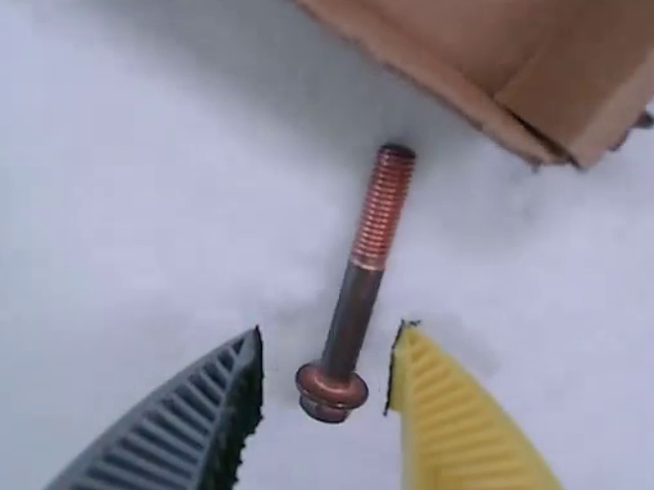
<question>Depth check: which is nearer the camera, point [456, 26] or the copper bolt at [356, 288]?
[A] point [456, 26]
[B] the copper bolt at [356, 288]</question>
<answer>A</answer>
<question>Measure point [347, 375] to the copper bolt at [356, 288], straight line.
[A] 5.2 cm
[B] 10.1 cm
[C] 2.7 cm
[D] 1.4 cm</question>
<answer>C</answer>
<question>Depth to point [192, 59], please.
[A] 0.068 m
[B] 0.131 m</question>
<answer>B</answer>
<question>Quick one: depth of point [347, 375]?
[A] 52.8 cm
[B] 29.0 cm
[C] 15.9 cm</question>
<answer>C</answer>
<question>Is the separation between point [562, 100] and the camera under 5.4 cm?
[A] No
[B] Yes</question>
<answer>A</answer>
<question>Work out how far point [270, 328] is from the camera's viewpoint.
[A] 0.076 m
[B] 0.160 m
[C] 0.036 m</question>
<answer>B</answer>
